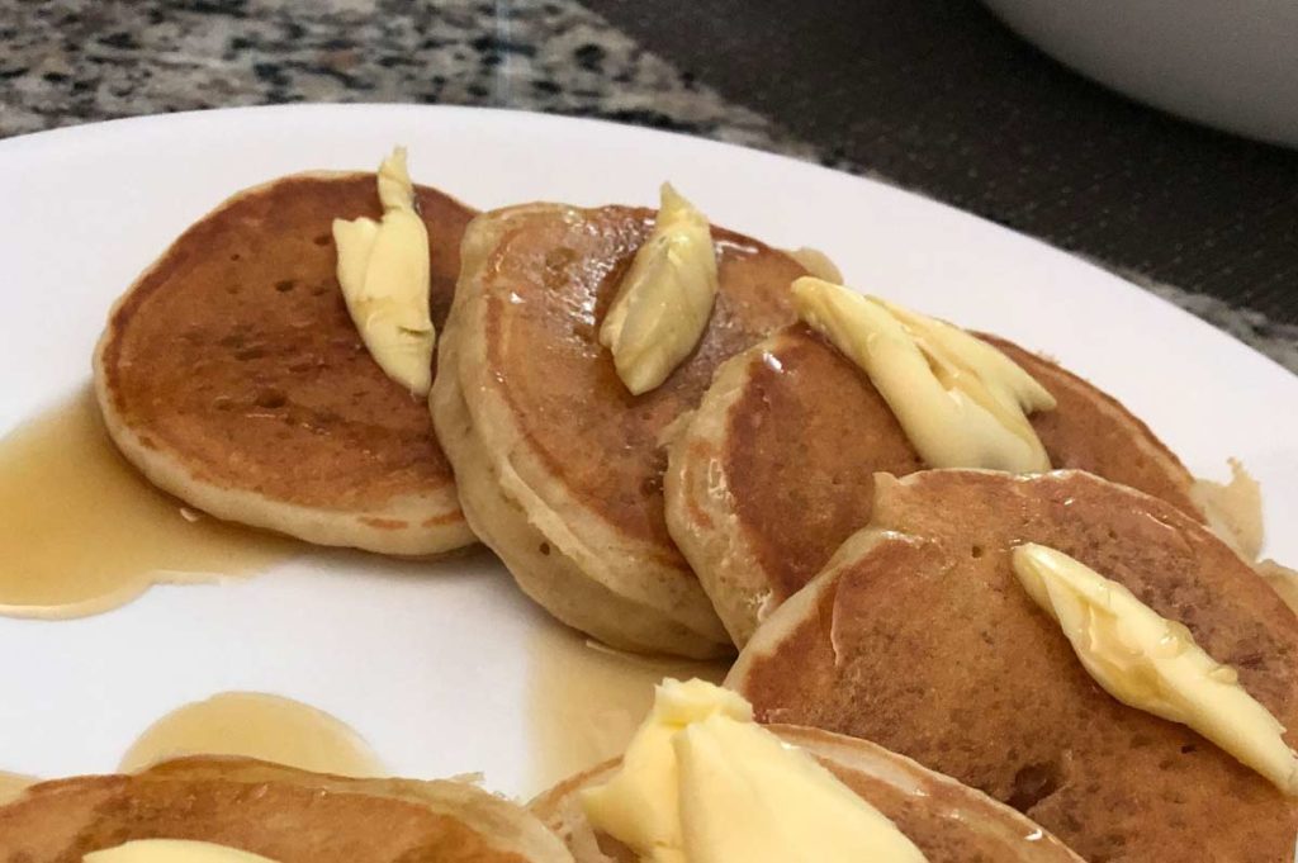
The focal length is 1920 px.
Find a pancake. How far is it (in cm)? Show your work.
Location: (877, 785)
Endpoints: (535, 800), (1080, 858)
Size in pixels = √((1080 − 535)² + (858 − 800)²) = 548 px
Real size ≈ 7.6 cm
Distance = focal length × real size ÷ size in pixels = 1920 × 7.6 ÷ 548 = 26.6 cm
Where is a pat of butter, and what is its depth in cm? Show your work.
Location: (933, 380)
Endpoints: (796, 281), (1047, 461)
Size in pixels = √((1047 − 796)² + (461 − 281)²) = 309 px
Real size ≈ 5.4 cm
Distance = focal length × real size ÷ size in pixels = 1920 × 5.4 ÷ 309 = 33.6 cm
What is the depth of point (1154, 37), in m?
0.448
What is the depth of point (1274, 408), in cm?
39.4
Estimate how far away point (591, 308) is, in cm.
35.6
